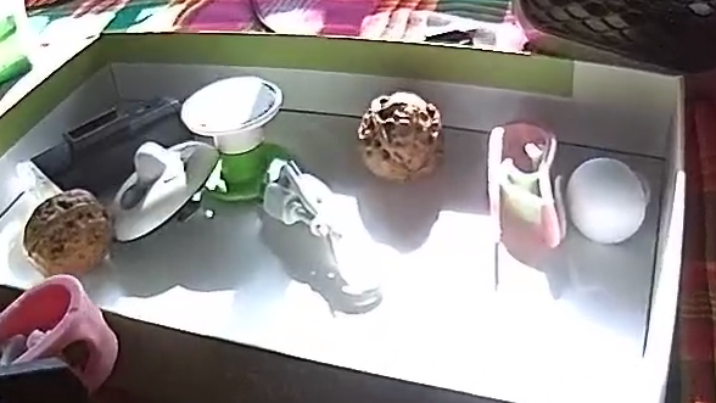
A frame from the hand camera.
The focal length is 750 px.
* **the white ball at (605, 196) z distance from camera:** 21.5 cm
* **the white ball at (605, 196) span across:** 2.4 cm
